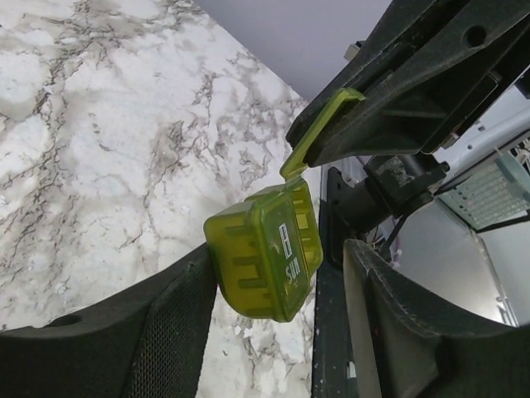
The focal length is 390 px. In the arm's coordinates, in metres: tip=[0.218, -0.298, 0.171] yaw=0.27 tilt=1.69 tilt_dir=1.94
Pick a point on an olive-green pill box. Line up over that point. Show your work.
Olive-green pill box: pixel (267, 255)
Spot straight below the gripper: (280, 247)
Offset right in the image ≈ -0.011 m
Offset up in the image ≈ -0.013 m
Image right, in the arm's axes = (cos(yaw), sin(yaw)) = (cos(0.27), sin(0.27)) = (0.964, 0.267)
Image up, in the arm's axes = (-sin(yaw), cos(yaw)) = (-0.267, 0.964)
Move = offset right · image right + offset up · image up = -0.011 · (0.964, 0.267) + (-0.013) · (-0.267, 0.964) = (-0.007, -0.015) m
Goal = tip + move = (0.218, -0.298) + (-0.007, -0.015) = (0.211, -0.313) m
Length of the move = √((-0.007)² + (-0.015)²) = 0.017 m
Already lined up (within 0.02 m)? 0.017 < 0.02, so yes
